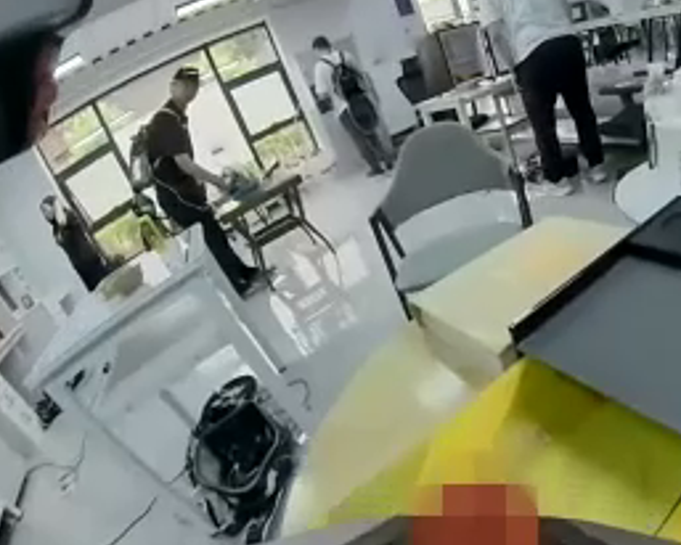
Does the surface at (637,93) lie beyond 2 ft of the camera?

Yes.

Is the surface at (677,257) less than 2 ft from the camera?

Yes.

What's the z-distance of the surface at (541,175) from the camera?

8.7 ft.

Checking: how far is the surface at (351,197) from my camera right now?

15.4 ft.

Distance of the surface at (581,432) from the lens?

0.8 ft.

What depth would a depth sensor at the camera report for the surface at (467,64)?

9.3 ft.

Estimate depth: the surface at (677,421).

0.5 ft.

